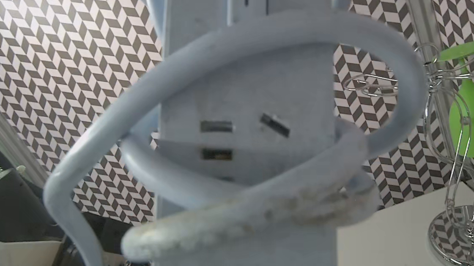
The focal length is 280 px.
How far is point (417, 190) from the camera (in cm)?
68.6
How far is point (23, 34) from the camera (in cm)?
66.6
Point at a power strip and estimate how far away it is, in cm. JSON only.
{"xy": [247, 90], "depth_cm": 7.3}
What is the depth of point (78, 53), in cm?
66.4
